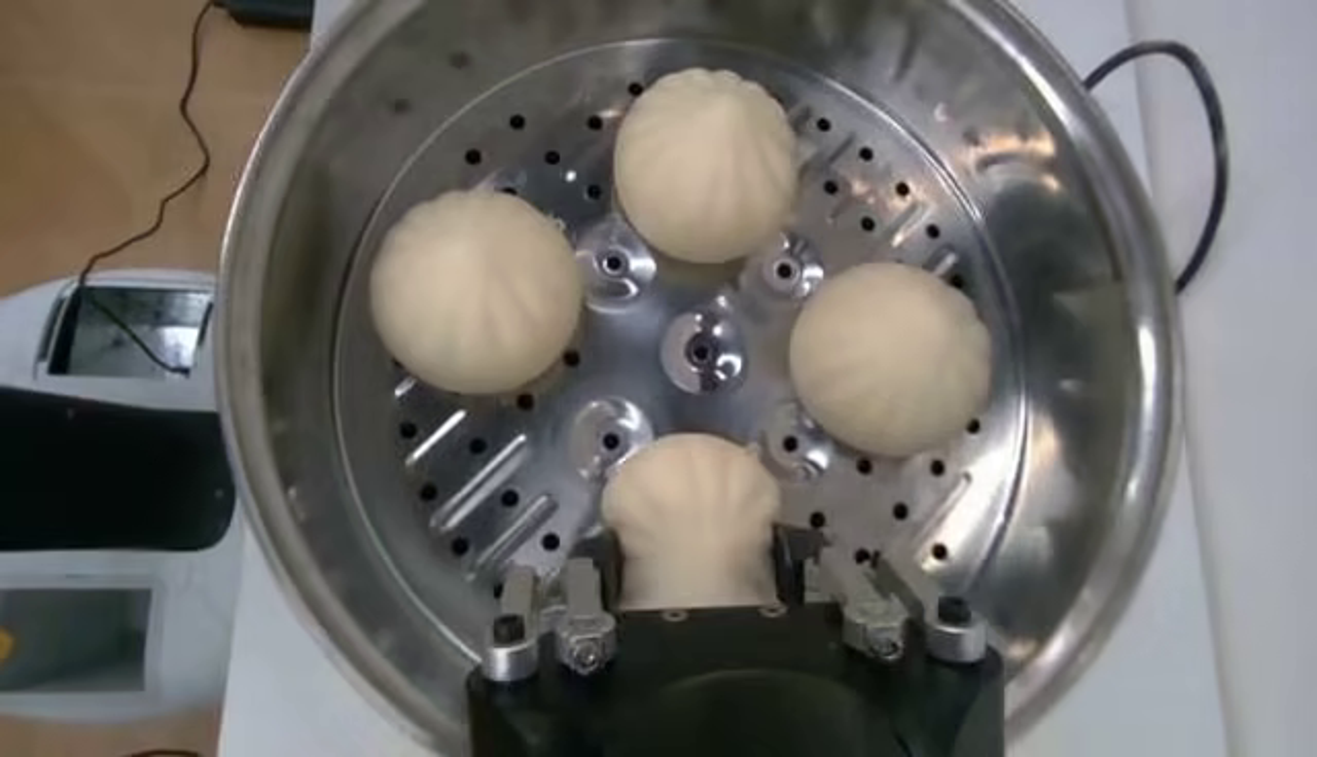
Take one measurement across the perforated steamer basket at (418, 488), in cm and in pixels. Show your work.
Physical span ~ 29.0 cm
Opposite edges: (221, 376), (1176, 376)
Span in pixels = 1176 - 221 = 955 px
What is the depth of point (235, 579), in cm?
81.3
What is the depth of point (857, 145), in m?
0.302
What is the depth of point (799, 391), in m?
0.260
